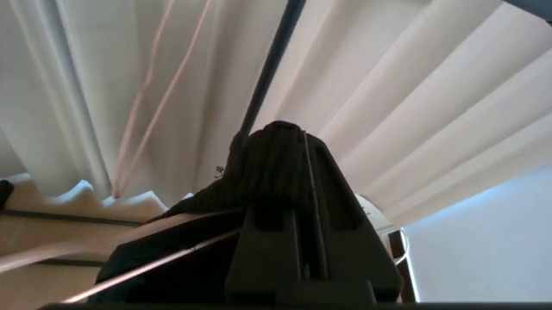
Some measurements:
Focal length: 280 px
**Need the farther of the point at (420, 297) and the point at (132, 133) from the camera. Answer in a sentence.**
In this photo, of the point at (420, 297) and the point at (132, 133), the more distant one is the point at (420, 297).

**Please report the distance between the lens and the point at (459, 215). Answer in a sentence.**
The photo places the point at (459, 215) at a depth of 1166 millimeters.

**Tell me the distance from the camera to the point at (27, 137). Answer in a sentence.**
The depth of the point at (27, 137) is 832 millimeters.

